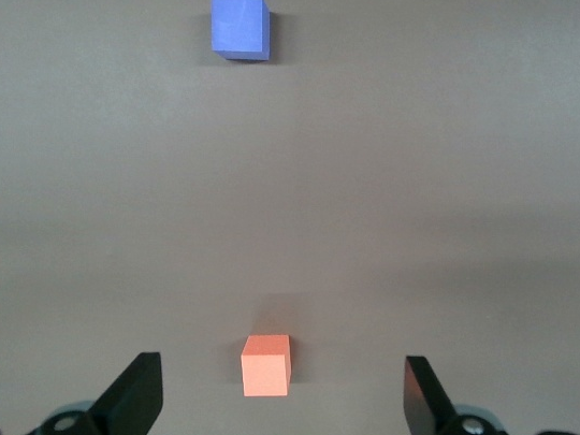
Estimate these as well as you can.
If the gripper moves 800 millimeters in the direction it points, is it still short of the blue block, or not? Write 1 for yes and 0 for no.
Answer:
0
Left/right offset of the blue block with respect to the end effector in millimeters? No need to be exact.
Answer:
left 71 millimeters
In the wrist-mounted camera's picture, how far above or below the tool's aim does the blue block appear in millimeters? No need to be exact.
Answer:
up 230 millimeters
